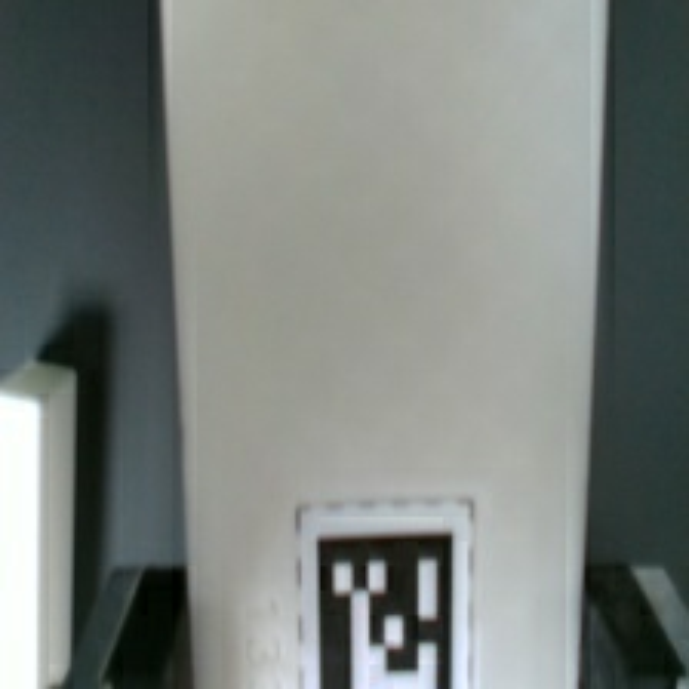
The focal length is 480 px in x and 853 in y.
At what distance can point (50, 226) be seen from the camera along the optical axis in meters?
0.22

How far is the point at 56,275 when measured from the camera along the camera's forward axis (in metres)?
0.22

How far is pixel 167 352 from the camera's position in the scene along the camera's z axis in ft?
0.75

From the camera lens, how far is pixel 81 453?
23.2 cm

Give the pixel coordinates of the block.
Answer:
(376, 278)

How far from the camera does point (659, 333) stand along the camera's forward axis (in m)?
0.24

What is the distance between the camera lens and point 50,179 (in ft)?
0.71

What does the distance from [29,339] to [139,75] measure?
0.09 metres

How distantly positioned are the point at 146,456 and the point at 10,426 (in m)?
0.06

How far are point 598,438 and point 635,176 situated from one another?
0.238ft

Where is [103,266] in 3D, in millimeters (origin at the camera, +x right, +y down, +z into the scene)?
(-111, -19, 221)

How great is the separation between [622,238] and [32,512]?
0.28 metres

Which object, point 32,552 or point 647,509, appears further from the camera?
point 647,509

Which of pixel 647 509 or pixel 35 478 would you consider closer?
pixel 35 478

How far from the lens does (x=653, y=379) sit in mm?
240

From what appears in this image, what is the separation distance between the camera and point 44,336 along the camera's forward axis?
0.22 metres

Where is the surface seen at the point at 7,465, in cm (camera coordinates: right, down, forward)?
(-14.6, 3.1, 20.8)
